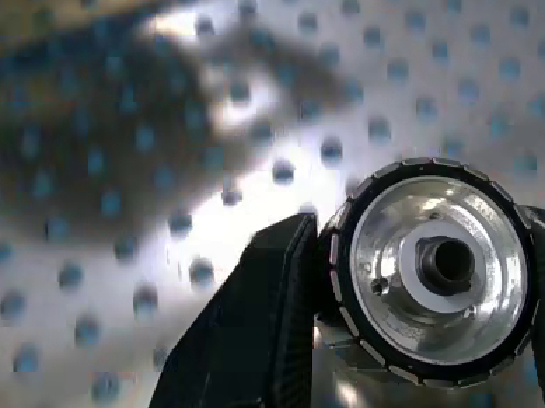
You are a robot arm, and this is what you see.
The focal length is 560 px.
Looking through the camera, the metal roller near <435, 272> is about 9 cm away.
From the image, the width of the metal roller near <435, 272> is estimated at 3 cm.
